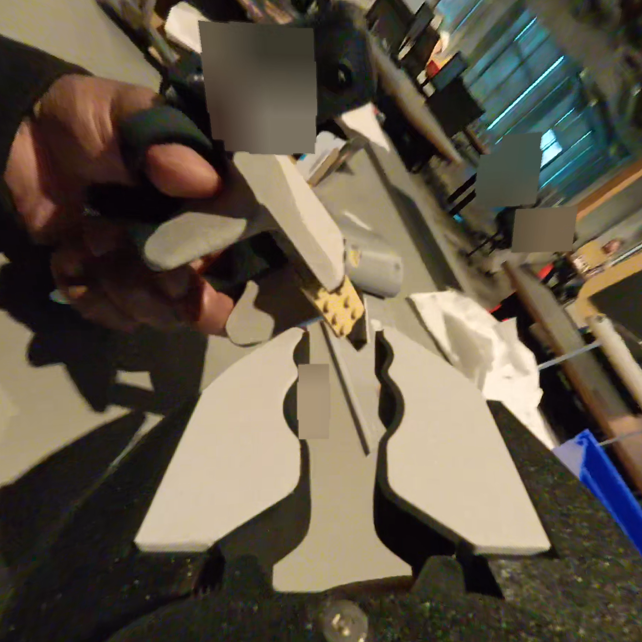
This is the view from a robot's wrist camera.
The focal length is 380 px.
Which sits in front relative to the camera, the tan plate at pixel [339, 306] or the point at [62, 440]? the tan plate at pixel [339, 306]
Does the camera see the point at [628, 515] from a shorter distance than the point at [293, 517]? no
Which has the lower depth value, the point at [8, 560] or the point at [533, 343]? the point at [8, 560]
